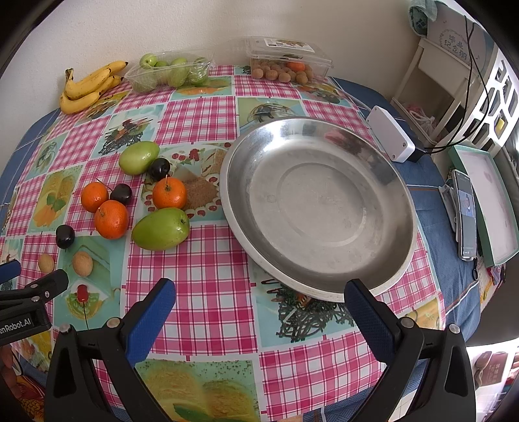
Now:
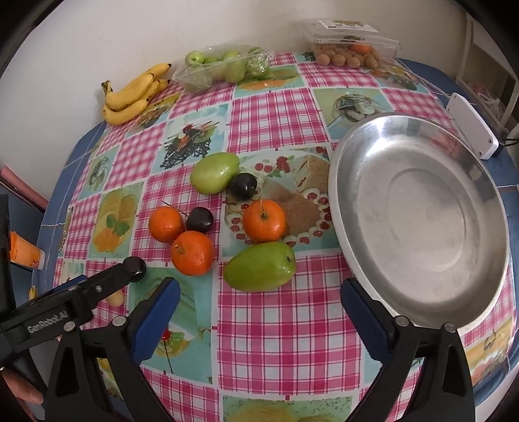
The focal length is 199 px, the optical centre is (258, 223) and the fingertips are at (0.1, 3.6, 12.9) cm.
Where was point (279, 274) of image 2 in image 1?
[174, 233]
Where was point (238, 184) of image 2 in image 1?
[155, 167]
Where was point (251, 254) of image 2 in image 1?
[152, 215]
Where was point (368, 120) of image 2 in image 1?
[271, 121]
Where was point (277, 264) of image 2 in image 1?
[172, 224]
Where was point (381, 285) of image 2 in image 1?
[270, 254]
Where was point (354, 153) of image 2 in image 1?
[252, 147]
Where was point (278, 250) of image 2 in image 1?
[174, 212]
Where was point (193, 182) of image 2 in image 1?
[120, 164]
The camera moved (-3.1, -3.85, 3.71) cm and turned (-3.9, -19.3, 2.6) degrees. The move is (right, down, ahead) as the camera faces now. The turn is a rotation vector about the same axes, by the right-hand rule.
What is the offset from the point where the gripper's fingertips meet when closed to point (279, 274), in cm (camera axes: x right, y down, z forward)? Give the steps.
Match in image 1: (174, 233)
Lens distortion: small
Corrected for the turn = (174, 233) rotated by (3.9, 19.3, -2.6) degrees = (246, 221)
Disparity in y = 221 − 274 = -53 px
Pixels from centre = 221 − 223 = -2 px
Depth = (focal length × move down − pixels from centre × move ahead) ÷ disparity = (199 × (-3.85) − (-2) × 3.71) ÷ (-53) = (-766.15 − (-7.42)) ÷ (-53) = -758.73 ÷ (-53) = 14.3 cm
Right of the camera = (x − centre x) × depth ÷ focal length = (279 − 258) × 14.3 ÷ 199 = 1.5 cm
Down from the camera = (y − centre y) × depth ÷ focal length = (274 − 223) × 14.3 ÷ 199 = 3.7 cm
From the fingertips = (right, down, depth) − fingertips = (1.5, 3.7, 14.3) − (0.1, 3.6, 12.9) = (1.4, 0.1, 1.4) cm
If I closed now, would that point be between the fingertips? maybe
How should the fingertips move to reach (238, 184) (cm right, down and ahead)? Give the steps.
Match in image 1: (155, 167)
Lens distortion: too large to triangulate
Depth ≈ 18.8 cm
Right of the camera = (x − centre x) × depth ÷ focal length = (238 − 258) × 18.8 ÷ 199 = -1.9 cm
Down from the camera = (y − centre y) × depth ÷ focal length = (184 − 223) × 18.8 ÷ 199 = -3.7 cm
From the fingertips = (right, down, depth) − fingertips = (-1.9, -3.7, 18.8) − (0.1, 3.6, 12.9) = (-2.0, -7.3, 5.9) cm
If I closed now, would that point be between the fingertips? no
